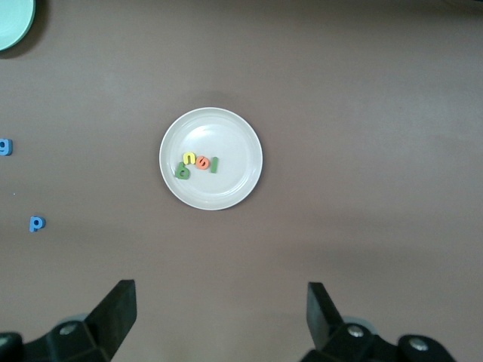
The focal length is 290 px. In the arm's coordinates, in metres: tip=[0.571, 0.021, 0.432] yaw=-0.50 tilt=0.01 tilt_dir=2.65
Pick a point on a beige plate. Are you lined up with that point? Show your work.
Beige plate: pixel (227, 188)
Where the gripper would land: (237, 187)
Error right in the picture: about -0.020 m
Error up in the picture: about -0.003 m
Picture right, in the arm's axes = (cos(yaw), sin(yaw)) = (cos(-0.50), sin(-0.50)) = (0.878, -0.479)
Picture up, in the arm's axes = (-sin(yaw), cos(yaw)) = (0.479, 0.878)
Move = error right * picture right + error up * picture up = -0.020 * (0.878, -0.479) + (-0.003) * (0.479, 0.878) = (-0.019, 0.007) m
Goal = tip + move = (0.571, 0.021) + (-0.019, 0.007) = (0.552, 0.028) m
Distance to move = sqrt((-0.019)^2 + 0.007^2) = 0.02025 m
Lined up (within 0.02 m)? 0.02025 >= 0.02, so no
